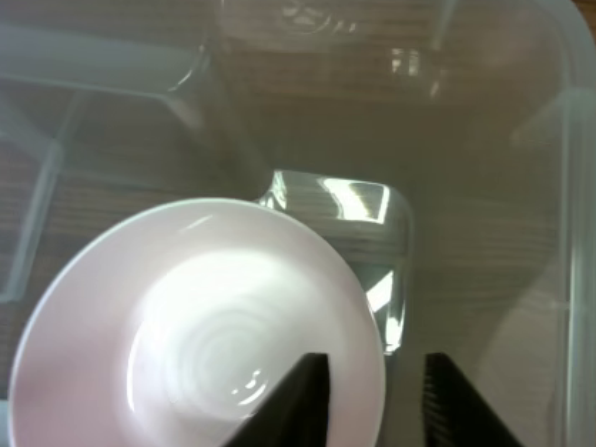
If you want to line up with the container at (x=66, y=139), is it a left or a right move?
The side of the gripper that the container at (x=66, y=139) is on is the left.
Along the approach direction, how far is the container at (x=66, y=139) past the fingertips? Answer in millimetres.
Counting only the direction the gripper points, the container at (x=66, y=139) is ahead of the jaw tips by 120mm.
